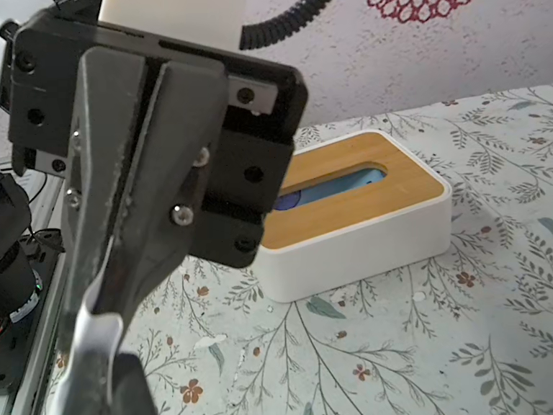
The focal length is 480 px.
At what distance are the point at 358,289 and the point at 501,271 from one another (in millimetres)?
114

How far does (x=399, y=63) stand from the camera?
30.04 inches

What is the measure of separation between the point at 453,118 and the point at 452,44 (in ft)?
0.43

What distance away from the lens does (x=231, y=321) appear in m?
0.49

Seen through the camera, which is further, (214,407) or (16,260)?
(16,260)

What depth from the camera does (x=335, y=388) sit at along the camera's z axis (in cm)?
44.0

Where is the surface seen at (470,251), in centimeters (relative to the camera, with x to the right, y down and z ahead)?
(16.1, 3.0, 53.4)

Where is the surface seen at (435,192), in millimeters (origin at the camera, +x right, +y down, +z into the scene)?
(130, -18, 503)

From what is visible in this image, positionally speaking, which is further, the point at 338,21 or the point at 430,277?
the point at 338,21

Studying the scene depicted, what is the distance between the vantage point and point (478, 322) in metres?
0.48

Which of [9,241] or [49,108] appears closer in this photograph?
[49,108]

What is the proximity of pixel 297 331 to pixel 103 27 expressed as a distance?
0.37m

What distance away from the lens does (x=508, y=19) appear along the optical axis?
75.2 centimetres

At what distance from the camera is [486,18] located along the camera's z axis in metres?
0.74

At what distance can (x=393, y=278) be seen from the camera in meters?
0.52

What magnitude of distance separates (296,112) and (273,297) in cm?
35.7

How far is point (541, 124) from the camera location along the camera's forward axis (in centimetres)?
66.7
